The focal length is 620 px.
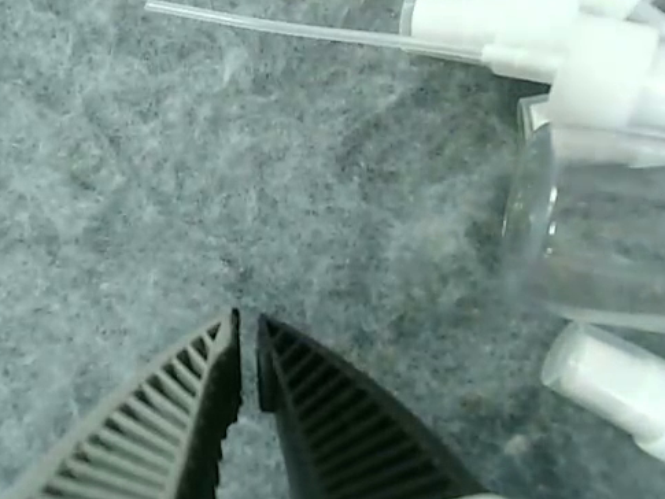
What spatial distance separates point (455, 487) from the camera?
86 mm

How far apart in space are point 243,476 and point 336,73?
0.10 metres

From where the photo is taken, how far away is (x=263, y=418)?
14.0 cm

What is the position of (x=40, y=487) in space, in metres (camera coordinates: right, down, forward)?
(-0.040, 0.033, 0.084)

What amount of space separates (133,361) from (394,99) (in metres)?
0.09

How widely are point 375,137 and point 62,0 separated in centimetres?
9.3

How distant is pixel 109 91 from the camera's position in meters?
0.16

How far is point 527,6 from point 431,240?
0.182 ft

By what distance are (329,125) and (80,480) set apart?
101 millimetres

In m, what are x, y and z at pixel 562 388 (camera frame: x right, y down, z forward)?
(0.049, 0.030, 0.135)

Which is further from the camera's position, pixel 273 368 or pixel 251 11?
pixel 251 11

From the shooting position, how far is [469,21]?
5.80 inches

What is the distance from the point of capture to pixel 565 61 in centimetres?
13.6

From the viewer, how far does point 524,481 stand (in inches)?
5.38

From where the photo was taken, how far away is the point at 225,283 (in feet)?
0.49

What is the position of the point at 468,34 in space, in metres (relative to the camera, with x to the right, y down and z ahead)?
(0.032, -0.050, 0.148)

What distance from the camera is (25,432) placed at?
14.3cm

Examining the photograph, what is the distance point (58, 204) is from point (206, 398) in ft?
0.26

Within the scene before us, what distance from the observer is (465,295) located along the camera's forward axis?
14.6 centimetres
